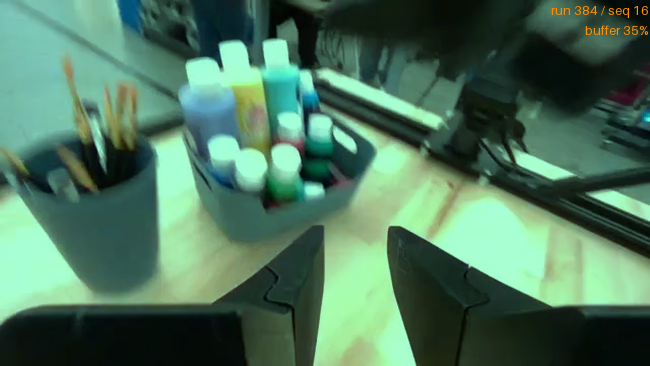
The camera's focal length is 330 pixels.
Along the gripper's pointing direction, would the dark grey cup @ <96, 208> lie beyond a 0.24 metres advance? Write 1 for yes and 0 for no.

0

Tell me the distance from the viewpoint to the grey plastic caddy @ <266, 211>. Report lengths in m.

0.325

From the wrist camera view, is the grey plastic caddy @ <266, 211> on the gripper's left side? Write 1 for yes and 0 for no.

1

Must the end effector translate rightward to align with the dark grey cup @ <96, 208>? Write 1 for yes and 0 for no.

0

